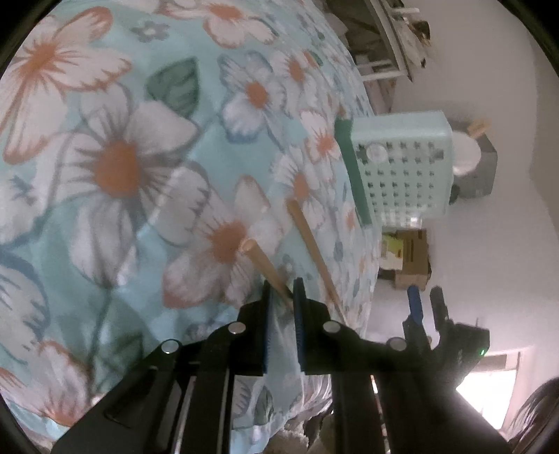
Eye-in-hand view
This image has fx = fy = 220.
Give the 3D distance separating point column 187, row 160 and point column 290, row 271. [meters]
0.092 m
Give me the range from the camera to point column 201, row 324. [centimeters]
8.2 cm
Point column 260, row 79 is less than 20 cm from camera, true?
yes
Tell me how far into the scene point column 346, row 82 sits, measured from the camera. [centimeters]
25.6 cm
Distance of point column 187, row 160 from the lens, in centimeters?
7.4 cm
